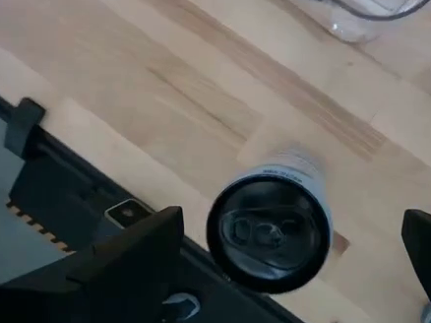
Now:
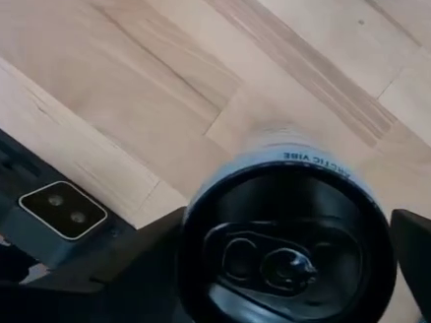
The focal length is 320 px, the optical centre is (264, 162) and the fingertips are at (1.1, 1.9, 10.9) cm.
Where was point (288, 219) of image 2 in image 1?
[267, 207]
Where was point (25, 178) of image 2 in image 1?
[106, 197]
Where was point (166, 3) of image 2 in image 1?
[200, 62]
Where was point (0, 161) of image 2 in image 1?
[89, 185]
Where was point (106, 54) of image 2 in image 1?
[159, 103]
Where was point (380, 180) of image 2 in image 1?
[377, 187]
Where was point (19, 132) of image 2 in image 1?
[101, 164]
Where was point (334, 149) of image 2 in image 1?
[336, 164]
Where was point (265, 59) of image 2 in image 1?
[277, 98]
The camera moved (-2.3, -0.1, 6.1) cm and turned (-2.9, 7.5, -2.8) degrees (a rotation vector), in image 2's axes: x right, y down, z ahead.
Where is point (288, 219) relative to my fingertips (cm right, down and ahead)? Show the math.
Match in image 1: (267, 207)
Lens distortion: small
Corrected for the turn = (267, 207) rotated by (2.9, -7.5, 2.8) degrees = (223, 190)
Disparity in x = 223 − 288 = -65 px
Pixels from centre = 223 − 264 = -41 px
Depth = (focal length × move right − pixels from centre × move ahead) / disparity = (320 × (-2.3) − (-41) × 6.1) / (-65) = (-736 − (-250.1)) / (-65) = -485.9 / (-65) = 7.5 cm
Right of the camera = (x − centre x) × depth / focal length = (288 − 264) × 7.5 / 320 = 0.6 cm
Down from the camera = (y − centre y) × depth / focal length = (219 − 162) × 7.5 / 320 = 1.3 cm
From the fingertips = (right, down, depth) − fingertips = (0.6, 1.3, 7.5) − (1.1, 1.9, 10.9) = (-0.5, -0.6, -3.4) cm
If I closed now, would that point be between the fingertips? maybe
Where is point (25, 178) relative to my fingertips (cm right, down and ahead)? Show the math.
Match in image 1: (106, 197)
Lens distortion: small, but the parallax is too slight for a reliable depth
Estimated depth ≈ 21.9 cm
Right of the camera ≈ -16.7 cm
Down from the camera ≈ 1.1 cm
From the fingertips = (right, down, depth) − fingertips = (-16.7, 1.1, 21.9) − (1.1, 1.9, 10.9) = (-17.8, -0.8, 11.0) cm
If I closed now, would that point be between the fingertips? no
